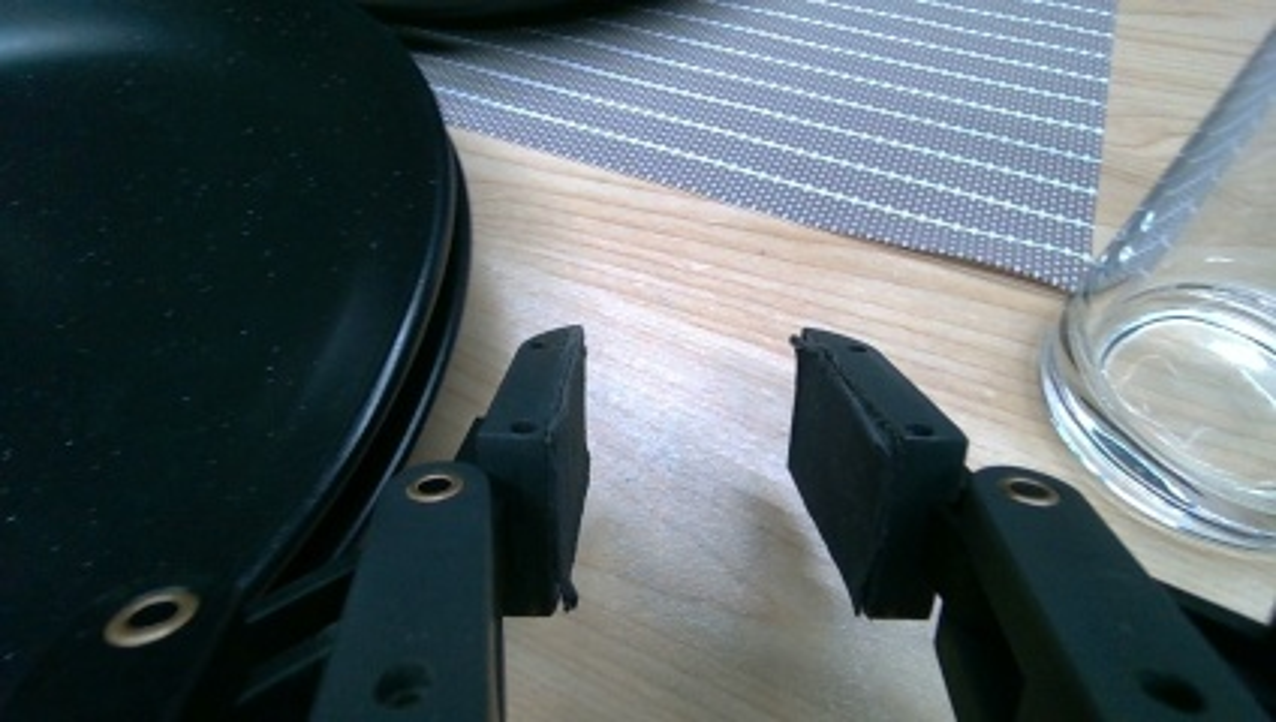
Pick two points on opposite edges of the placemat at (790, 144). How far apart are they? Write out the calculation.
Actual size ~ 15.0 cm
Edges: (528, 144), (1099, 144)
Apparent size = 1099 - 528 = 571 px
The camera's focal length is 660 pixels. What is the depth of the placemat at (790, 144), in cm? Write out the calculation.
Depth = focal length * actual size / apparent size = 660 * 15.0 / 571 = 17.3 cm
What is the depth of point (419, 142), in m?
0.121
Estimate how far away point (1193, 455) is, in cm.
11.2
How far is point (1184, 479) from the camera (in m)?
0.109
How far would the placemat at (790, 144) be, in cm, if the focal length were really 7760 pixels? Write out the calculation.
Depth = focal length * actual size / apparent size = 7760 * 15.0 / 571 = 203.9 cm
